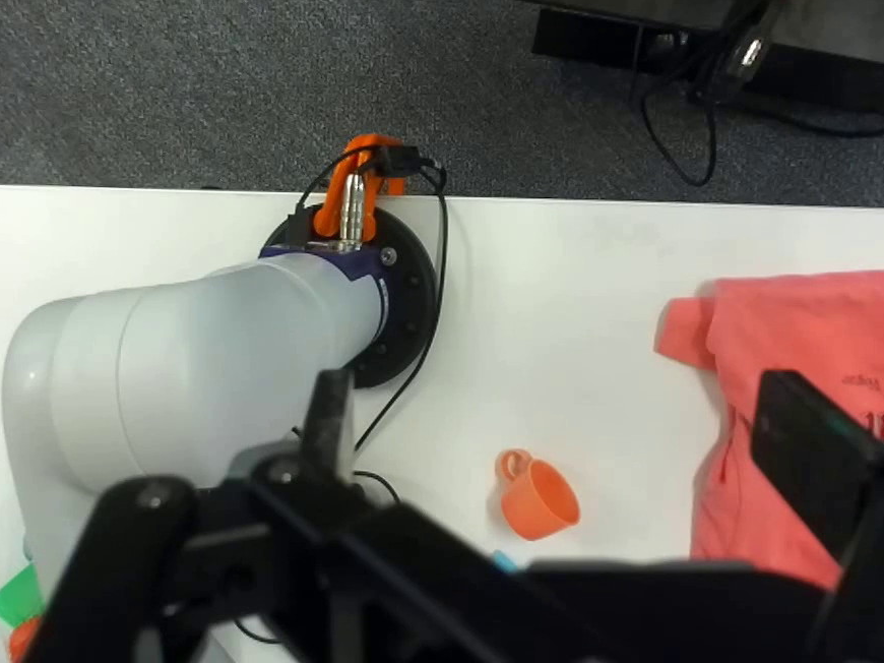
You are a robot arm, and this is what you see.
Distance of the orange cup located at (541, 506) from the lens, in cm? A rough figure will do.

58 centimeters

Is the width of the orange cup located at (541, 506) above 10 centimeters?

no

